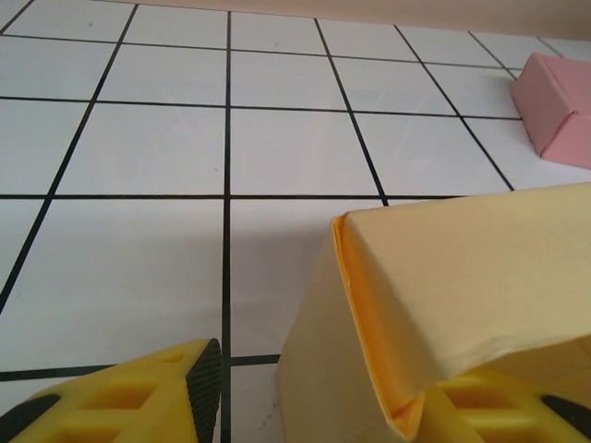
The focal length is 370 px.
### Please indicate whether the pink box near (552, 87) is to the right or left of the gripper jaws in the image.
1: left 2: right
2

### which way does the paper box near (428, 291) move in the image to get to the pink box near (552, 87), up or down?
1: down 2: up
2

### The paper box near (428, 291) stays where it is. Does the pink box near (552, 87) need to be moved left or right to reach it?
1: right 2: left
2

